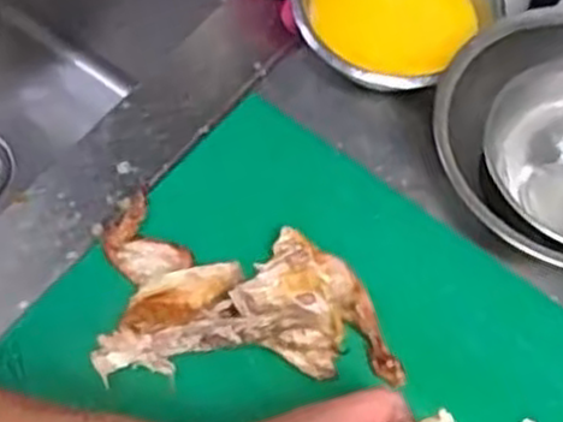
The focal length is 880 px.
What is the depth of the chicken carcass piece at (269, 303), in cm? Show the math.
Endpoints: (92, 361), (403, 367)
True size ≈ 23.0 cm
Apparent size = sqrt((403 - 92)^2 + (367 - 361)^2) = 311 px
Depth = focal length * true size / apparent size = 880 * 23.0 / 311 = 65.1 cm
